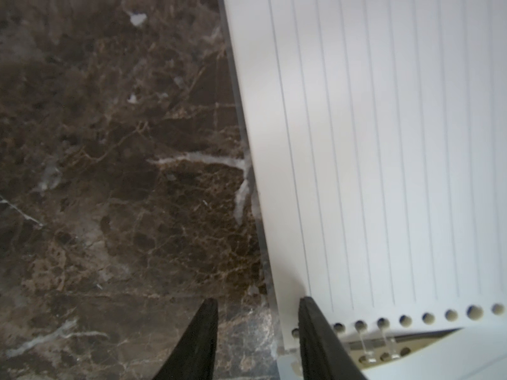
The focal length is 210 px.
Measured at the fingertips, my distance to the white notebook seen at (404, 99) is 0.102 metres.
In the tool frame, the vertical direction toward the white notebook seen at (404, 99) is up.
